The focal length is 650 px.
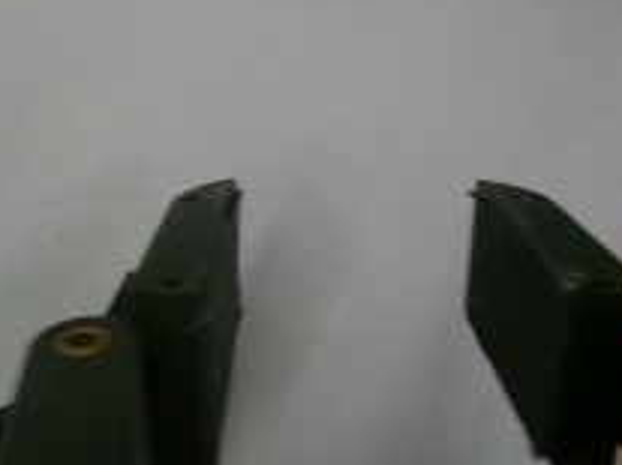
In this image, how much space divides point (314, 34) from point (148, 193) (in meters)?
0.057

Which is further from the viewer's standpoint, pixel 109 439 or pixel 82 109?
pixel 82 109

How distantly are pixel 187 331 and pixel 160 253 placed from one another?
0.013 metres

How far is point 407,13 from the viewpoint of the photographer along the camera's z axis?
0.168 metres

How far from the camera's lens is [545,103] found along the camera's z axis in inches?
6.63

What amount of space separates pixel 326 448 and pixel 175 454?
6.0 centimetres

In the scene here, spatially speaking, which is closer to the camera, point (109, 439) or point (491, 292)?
point (109, 439)

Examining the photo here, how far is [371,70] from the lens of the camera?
16.0cm

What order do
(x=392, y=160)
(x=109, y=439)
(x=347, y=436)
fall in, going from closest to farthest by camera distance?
1. (x=109, y=439)
2. (x=347, y=436)
3. (x=392, y=160)

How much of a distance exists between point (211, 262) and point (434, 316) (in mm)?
75

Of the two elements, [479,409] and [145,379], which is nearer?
[145,379]

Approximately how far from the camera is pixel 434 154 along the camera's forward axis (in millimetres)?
157

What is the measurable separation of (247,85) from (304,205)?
0.032m

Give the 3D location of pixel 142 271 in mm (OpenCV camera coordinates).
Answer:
(-21, 5, 79)

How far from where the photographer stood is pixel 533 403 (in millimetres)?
84

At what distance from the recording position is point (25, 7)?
14.6cm

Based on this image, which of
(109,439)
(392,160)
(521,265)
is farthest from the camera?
(392,160)

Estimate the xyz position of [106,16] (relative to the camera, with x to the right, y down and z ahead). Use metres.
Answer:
(-0.048, -0.050, 0.149)

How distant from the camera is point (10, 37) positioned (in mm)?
143

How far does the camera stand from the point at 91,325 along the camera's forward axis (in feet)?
0.240

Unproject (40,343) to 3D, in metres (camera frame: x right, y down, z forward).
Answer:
(-0.029, 0.012, 0.070)

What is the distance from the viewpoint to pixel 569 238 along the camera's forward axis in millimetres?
85

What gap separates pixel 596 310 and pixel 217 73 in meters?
0.104
